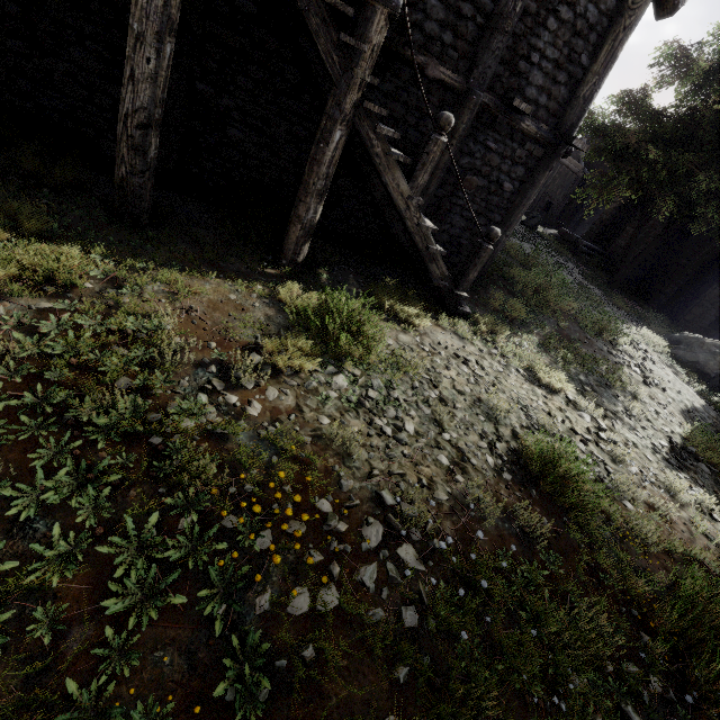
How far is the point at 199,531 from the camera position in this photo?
2.52m

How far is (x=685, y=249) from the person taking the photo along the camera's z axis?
2067cm

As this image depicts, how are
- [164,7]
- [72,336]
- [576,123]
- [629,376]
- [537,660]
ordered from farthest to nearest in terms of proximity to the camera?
[629,376], [576,123], [164,7], [72,336], [537,660]

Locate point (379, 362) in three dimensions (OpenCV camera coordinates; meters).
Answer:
(0.28, 0.04, 5.15)

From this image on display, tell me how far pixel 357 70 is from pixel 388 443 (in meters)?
4.77

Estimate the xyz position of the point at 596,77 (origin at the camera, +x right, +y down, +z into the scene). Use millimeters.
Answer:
(4759, -5686, 7234)

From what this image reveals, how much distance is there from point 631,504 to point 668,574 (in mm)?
1252

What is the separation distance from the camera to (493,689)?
94.3 inches

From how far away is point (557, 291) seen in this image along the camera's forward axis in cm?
973

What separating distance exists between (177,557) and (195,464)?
2.24ft

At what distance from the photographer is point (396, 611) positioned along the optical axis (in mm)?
2650

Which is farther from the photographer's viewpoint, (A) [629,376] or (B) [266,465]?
(A) [629,376]

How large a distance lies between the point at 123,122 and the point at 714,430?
43.6ft

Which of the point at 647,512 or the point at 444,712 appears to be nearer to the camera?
the point at 444,712

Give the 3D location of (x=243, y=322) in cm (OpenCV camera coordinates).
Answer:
(-146, -47, 453)

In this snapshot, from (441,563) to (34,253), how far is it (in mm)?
5212

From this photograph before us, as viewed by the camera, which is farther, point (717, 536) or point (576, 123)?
point (576, 123)

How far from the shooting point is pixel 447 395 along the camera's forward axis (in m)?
5.22

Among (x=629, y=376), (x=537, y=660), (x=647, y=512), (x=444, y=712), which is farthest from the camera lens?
(x=629, y=376)

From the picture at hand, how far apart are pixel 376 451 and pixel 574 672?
2.27 m

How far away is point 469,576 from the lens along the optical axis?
303 cm

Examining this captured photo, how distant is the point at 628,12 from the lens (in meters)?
6.73

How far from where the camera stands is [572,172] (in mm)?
33719
